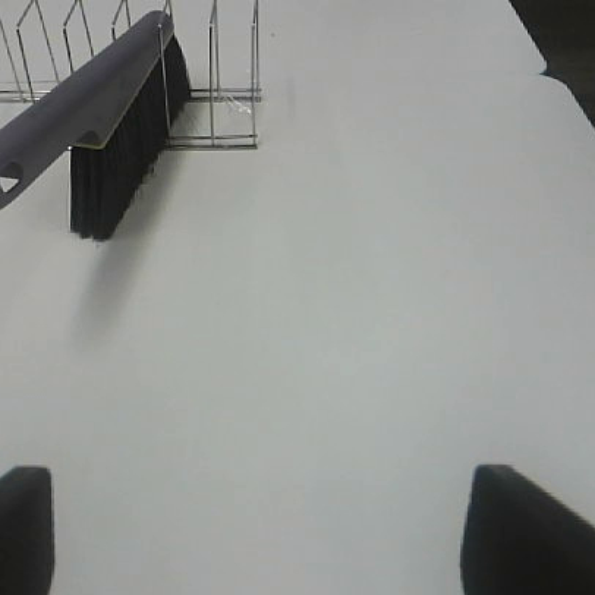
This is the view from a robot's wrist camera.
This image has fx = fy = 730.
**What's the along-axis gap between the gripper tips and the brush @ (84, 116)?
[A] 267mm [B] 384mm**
B

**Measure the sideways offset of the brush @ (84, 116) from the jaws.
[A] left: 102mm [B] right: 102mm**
A

